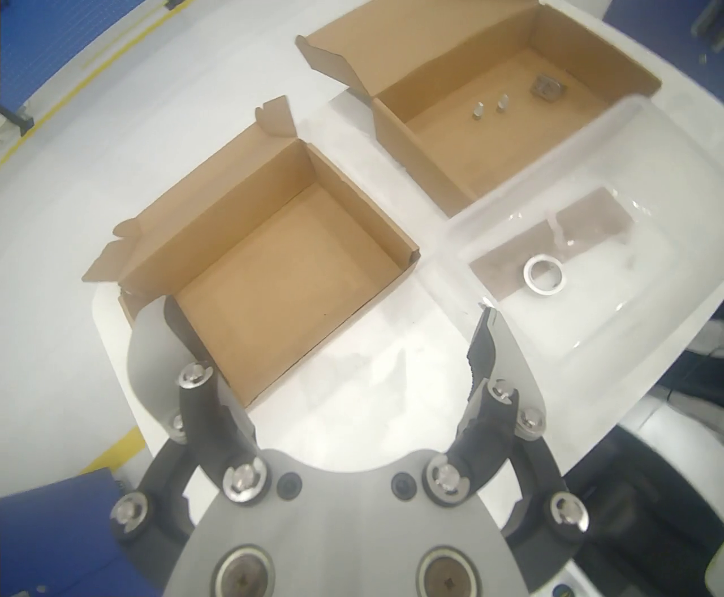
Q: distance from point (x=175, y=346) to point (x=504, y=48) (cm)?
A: roughly 58.9 cm
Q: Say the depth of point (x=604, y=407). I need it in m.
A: roughly 0.272 m
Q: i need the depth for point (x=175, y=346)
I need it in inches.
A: roughly 3.2 in
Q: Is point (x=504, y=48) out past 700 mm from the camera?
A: no
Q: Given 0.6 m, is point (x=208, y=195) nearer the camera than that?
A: yes
